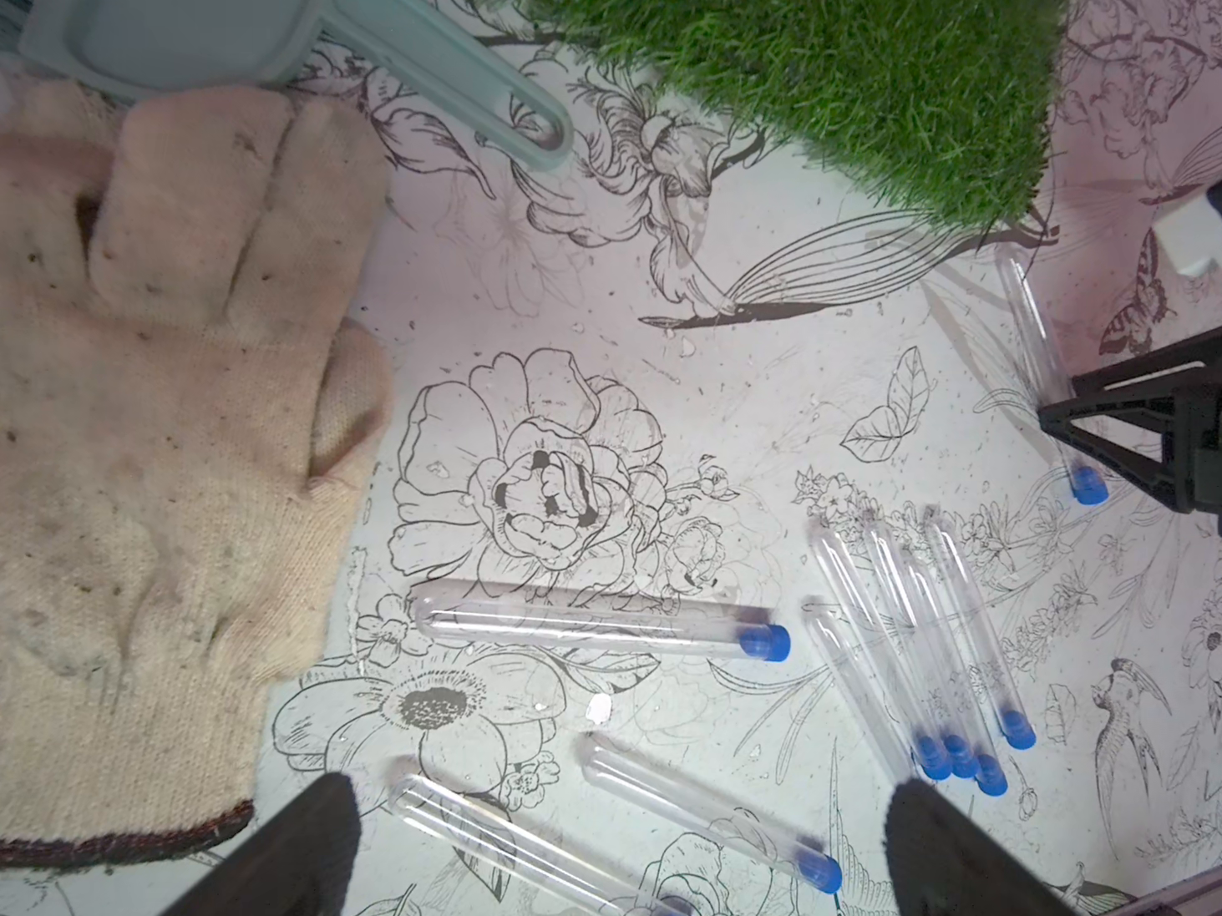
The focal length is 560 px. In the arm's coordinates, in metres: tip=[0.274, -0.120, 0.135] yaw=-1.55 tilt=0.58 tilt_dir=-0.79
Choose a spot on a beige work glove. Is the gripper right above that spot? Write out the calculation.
Beige work glove: pixel (127, 384)
Where the gripper would land: (483, 613)
Offset right in the picture: about -0.095 m
Offset up in the picture: about 0.073 m
Picture right, in the arm's axes = (cos(yaw), sin(yaw)) = (cos(-1.55), sin(-1.55)) = (0.021, -1.000)
Picture up, in the arm's axes = (-sin(yaw), cos(yaw)) = (1.000, 0.021)
Move = offset right * picture right + offset up * picture up = -0.095 * (0.021, -1.000) + 0.073 * (1.000, 0.021) = (0.071, 0.097) m
New position = tip + move = (0.274, -0.120) + (0.071, 0.097) = (0.345, -0.023) m
Length of the move = sqrt(0.071^2 + 0.097^2) = 0.120 m
Lined up (within 0.02 m)? 0.120 >= 0.02, so no
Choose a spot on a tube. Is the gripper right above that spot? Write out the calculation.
Tube: pixel (422, 802)
Where the gripper would land: (483, 613)
Offset right in the picture: about -0.023 m
Offset up in the picture: about -0.064 m
Picture right, in the arm's axes = (cos(yaw), sin(yaw)) = (cos(-1.55), sin(-1.55)) = (0.021, -1.000)
Picture up, in the arm's axes = (-sin(yaw), cos(yaw)) = (1.000, 0.021)
Move = offset right * picture right + offset up * picture up = -0.023 * (0.021, -1.000) + (-0.064) * (1.000, 0.021) = (-0.064, 0.022) m
New position = tip + move = (0.274, -0.120) + (-0.064, 0.022) = (0.210, -0.098) m
Length of the move = sqrt((-0.064)^2 + 0.022^2) = 0.068 m
Lined up (within 0.02 m)? 0.068 >= 0.02, so no
